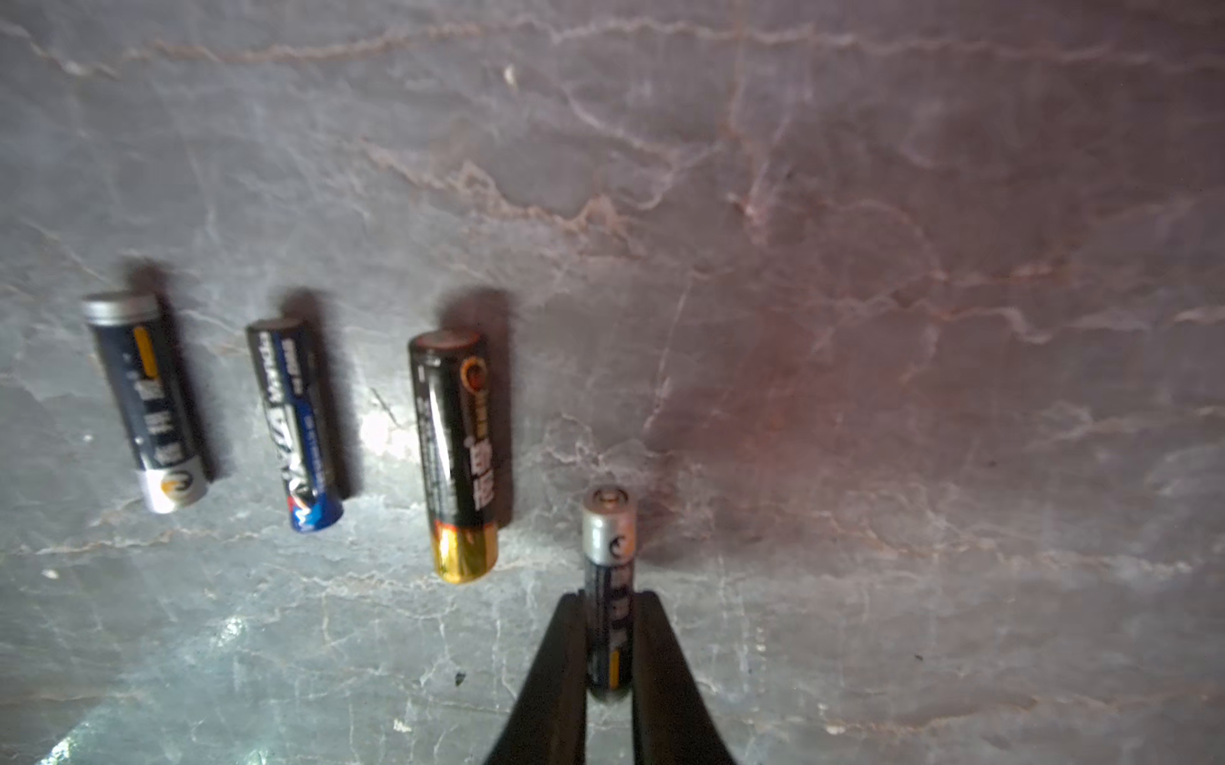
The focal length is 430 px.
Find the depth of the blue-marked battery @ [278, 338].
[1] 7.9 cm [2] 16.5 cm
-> 1
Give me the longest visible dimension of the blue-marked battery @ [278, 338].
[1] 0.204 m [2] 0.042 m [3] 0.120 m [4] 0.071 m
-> 2
